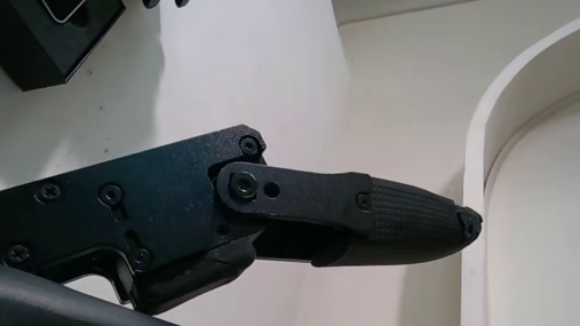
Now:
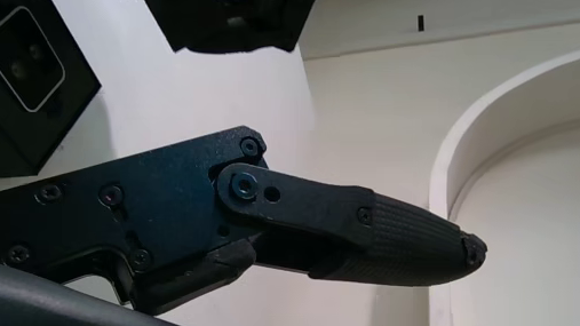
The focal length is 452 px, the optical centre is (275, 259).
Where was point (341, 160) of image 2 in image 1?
[374, 124]
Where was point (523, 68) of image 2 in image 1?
[572, 23]
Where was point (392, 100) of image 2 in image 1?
[429, 62]
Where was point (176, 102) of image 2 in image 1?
[203, 43]
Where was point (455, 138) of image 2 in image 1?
[493, 96]
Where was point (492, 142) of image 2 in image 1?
[533, 101]
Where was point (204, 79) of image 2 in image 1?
[230, 23]
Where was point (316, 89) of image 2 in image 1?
[350, 54]
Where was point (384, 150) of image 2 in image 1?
[419, 113]
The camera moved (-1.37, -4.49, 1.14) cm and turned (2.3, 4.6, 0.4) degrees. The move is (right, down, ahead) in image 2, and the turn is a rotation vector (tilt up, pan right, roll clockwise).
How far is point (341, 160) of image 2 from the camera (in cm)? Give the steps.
Same point in image 1: (374, 124)
Lens distortion: small
Without the rotation = (374, 124) rotated by (-2.3, -4.6, -0.4) degrees = (335, 145)
Disparity in y = 145 - 160 = -15 px
Pixels from centre = 145 - 259 = -114 px
Depth = (focal length * move down - pixels from centre * move ahead) / disparity = (452 * (-4.49) - (-114) * 1.14) / (-15) = (-2029.48 - (-129.96)) / (-15) = -1899.52 / (-15) = 126.6 cm
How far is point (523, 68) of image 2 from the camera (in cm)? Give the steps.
Same point in image 1: (572, 23)
Lens distortion: small
Without the rotation = (572, 23) rotated by (-2.3, -4.6, -0.4) degrees = (516, 54)
Disparity in y = 54 - 68 = -14 px
Pixels from centre = 54 - 259 = -205 px
Depth = (focal length * move down - pixels from centre * move ahead) / disparity = (452 * (-4.49) - (-205) * 1.14) / (-14) = (-2029.48 - (-233.7)) / (-14) = -1795.78 / (-14) = 128.3 cm
